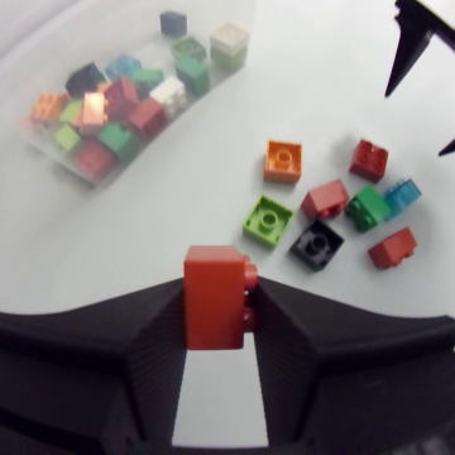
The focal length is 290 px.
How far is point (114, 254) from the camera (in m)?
0.244
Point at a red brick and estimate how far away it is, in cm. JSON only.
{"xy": [368, 162], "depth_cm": 24.0}
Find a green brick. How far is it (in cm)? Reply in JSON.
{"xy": [368, 210], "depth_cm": 21.1}
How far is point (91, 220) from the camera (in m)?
0.256
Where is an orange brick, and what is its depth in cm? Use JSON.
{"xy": [281, 168], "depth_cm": 24.5}
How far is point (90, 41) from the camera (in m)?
0.135
